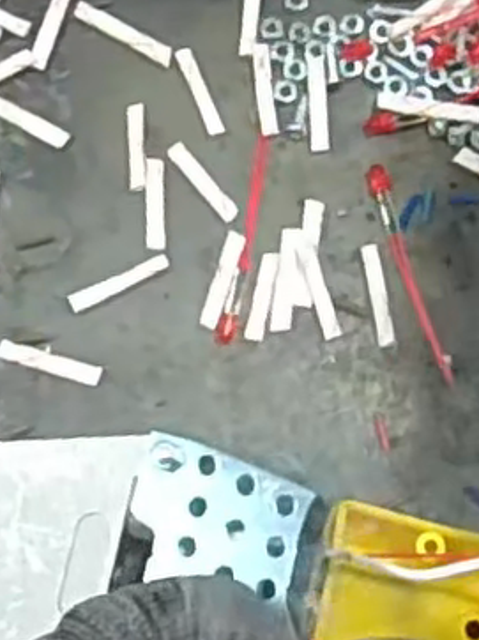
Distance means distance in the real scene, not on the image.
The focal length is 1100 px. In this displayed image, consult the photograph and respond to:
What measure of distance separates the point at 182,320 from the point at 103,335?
0.022 m

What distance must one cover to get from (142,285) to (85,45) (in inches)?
3.00

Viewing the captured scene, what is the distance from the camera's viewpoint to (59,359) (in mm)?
306

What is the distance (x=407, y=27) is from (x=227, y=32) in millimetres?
54

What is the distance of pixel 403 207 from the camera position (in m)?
0.318

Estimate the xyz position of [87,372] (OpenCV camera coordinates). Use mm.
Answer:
(-42, 14, 305)

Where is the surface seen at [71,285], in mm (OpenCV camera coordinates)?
(-47, -10, 313)

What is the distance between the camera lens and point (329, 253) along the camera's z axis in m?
0.314

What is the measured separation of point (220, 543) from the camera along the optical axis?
27.1 centimetres

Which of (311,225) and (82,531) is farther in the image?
(311,225)

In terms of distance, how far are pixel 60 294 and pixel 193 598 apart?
0.395 feet

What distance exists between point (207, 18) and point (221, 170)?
0.159 ft

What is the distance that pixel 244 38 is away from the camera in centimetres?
32.6

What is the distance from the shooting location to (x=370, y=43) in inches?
12.78

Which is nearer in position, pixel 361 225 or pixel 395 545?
pixel 395 545

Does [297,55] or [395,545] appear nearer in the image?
[395,545]

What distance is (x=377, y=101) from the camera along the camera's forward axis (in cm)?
32.3

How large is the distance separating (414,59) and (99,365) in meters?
0.129

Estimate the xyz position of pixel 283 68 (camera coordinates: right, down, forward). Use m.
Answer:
(0.013, -0.075, 0.325)

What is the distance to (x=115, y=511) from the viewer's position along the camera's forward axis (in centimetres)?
27.6

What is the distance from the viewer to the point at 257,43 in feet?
1.070
